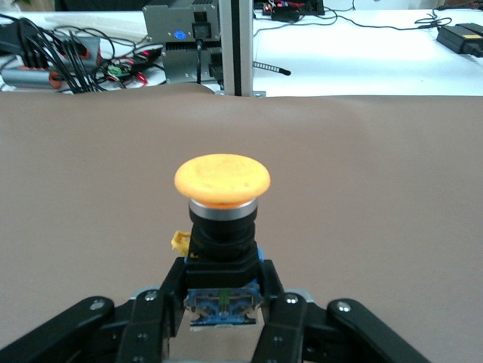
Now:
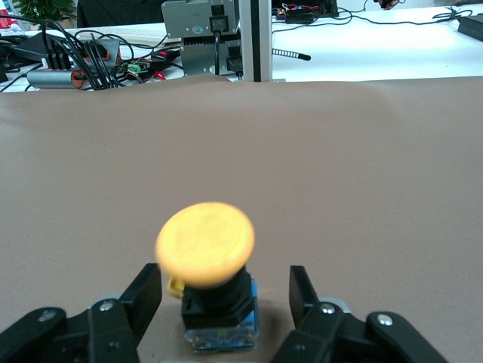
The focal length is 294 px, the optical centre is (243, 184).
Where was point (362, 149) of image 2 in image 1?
[333, 174]
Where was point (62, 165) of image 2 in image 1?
[40, 183]
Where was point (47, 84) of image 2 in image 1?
[23, 83]
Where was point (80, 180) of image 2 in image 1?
[59, 201]
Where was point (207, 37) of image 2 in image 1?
[189, 43]
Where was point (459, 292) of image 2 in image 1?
[404, 326]
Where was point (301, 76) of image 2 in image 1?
[282, 86]
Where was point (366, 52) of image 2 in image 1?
[347, 60]
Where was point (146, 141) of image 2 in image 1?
[125, 159]
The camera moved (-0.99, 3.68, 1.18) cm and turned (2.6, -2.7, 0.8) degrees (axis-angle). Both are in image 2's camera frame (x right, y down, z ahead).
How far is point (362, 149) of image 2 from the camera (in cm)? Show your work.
In image 1: (333, 174)
Lens distortion: small
Corrected for the turn = (333, 174) rotated by (-2.6, 2.7, -0.8) degrees = (348, 186)
Shift in y = 186 - 149 = 37 px
Pixels from centre = 186 - 184 = 2 px
Depth = (focal length * move down - pixels from centre * move ahead) / shift = (294 * 3.68 - 2 * 1.18) / 37 = (1081.92 - 2.36) / 37 = 1079.56 / 37 = 29.2 cm
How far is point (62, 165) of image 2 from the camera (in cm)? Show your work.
In image 1: (40, 183)
Lens distortion: small
Corrected for the turn = (40, 183) rotated by (-2.6, 2.7, -0.8) degrees = (60, 199)
Shift in y = 199 - 165 = 34 px
Pixels from centre = 199 - 184 = 15 px
Depth = (focal length * move down - pixels from centre * move ahead) / shift = (294 * 3.68 - 15 * 1.18) / 34 = (1081.92 - 17.7) / 34 = 1064.22 / 34 = 31.3 cm
